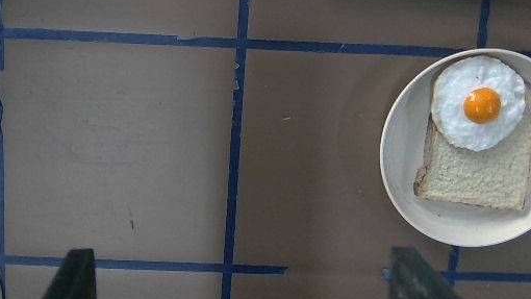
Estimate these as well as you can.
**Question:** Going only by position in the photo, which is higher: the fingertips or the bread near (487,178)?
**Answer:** In the photo, the bread near (487,178) appears higher than the fingertips.

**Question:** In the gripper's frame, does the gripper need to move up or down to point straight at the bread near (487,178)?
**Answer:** It's down in the gripper's frame.

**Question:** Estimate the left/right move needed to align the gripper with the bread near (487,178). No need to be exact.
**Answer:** Should be 275mm right.

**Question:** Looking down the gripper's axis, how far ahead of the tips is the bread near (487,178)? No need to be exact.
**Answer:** 323mm from the fingertips.

